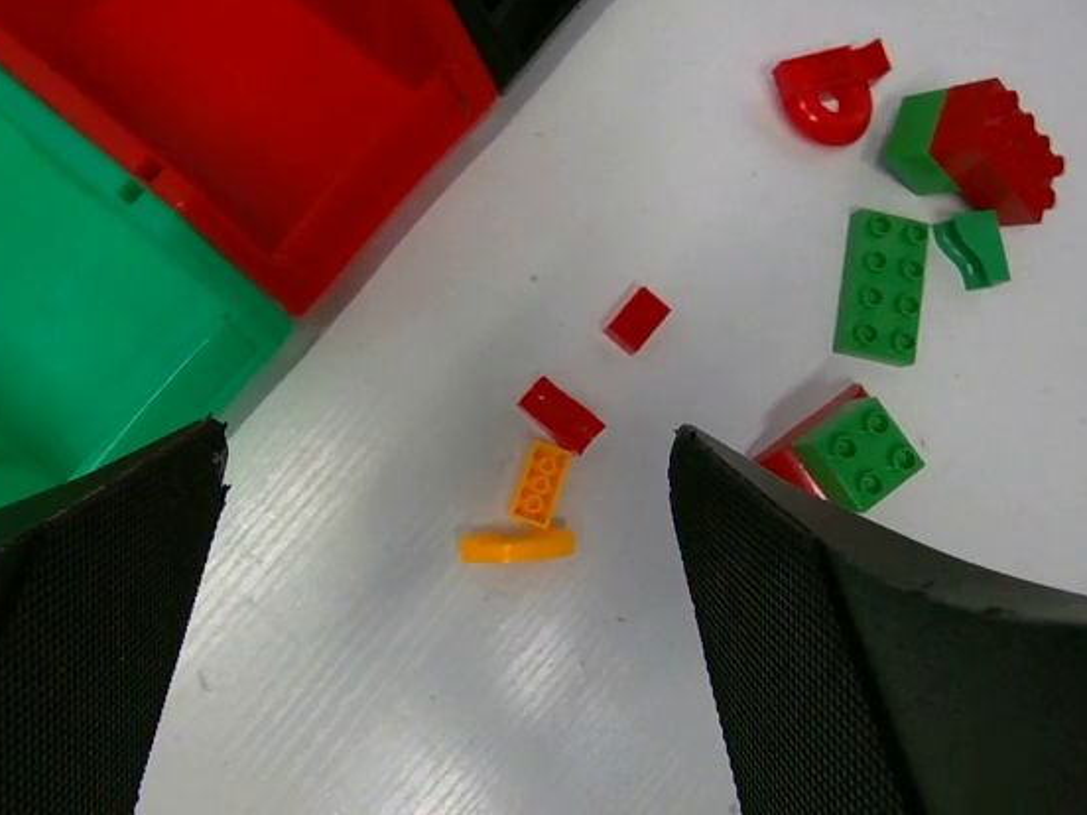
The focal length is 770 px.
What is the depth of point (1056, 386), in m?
0.331
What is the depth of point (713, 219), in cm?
33.5
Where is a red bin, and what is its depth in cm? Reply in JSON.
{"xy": [243, 67], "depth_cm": 33.1}
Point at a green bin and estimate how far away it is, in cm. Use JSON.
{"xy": [26, 306], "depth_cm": 31.1}
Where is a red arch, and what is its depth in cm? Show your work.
Location: (830, 91)
Edges: (826, 49), (849, 144)
Apparent span = sqrt((849 - 826)^2 + (144 - 49)^2) = 98 px
Actual span ≈ 4.2 cm
Distance = focal length * actual span / apparent span = 770 * 4.2 / 98 = 33.0 cm
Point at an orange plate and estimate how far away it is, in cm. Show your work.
Location: (540, 483)
Edges: (526, 524), (554, 446)
Apparent span = sqrt((554 - 526)^2 + (524 - 446)^2) = 83 px
Actual span ≈ 3.2 cm
Distance = focal length * actual span / apparent span = 770 * 3.2 / 83 = 29.7 cm
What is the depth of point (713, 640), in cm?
12.1
